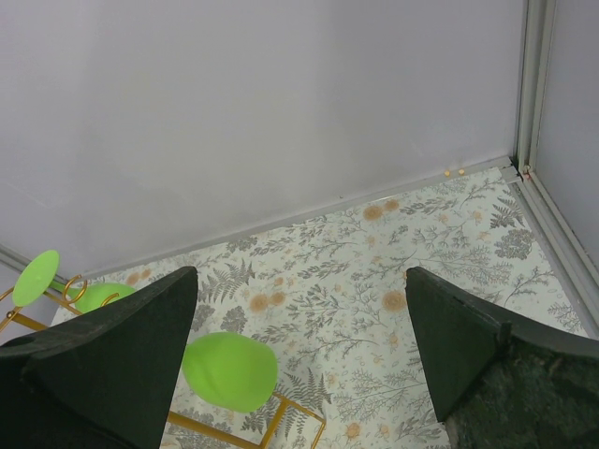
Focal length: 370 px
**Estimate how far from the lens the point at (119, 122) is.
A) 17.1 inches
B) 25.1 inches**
B

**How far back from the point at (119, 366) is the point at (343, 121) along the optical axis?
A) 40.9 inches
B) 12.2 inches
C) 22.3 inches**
C

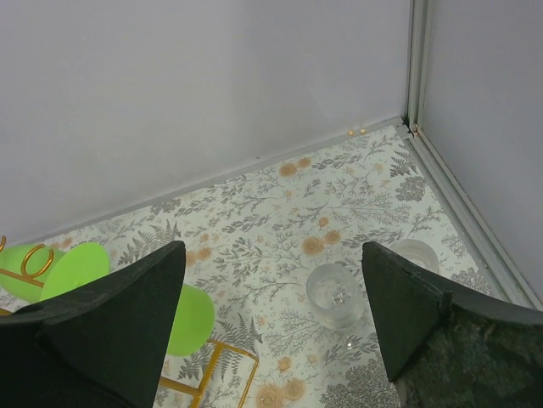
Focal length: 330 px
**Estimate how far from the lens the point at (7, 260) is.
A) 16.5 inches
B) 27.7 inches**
A

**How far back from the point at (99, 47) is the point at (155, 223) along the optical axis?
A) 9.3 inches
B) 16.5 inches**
A

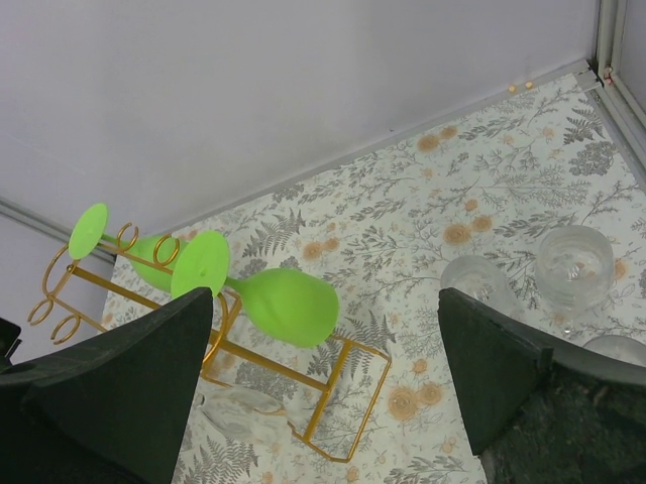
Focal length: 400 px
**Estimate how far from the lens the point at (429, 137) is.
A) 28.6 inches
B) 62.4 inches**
A

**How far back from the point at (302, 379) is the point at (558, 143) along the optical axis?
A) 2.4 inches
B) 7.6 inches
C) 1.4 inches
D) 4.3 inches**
D

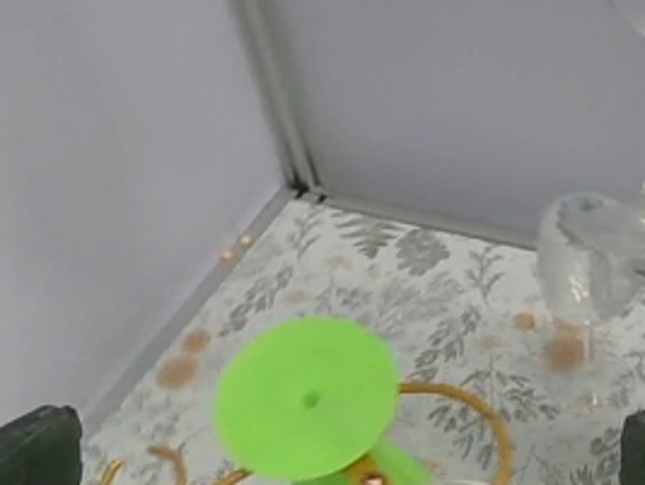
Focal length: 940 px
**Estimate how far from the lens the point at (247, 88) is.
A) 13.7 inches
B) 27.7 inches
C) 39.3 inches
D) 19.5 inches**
C

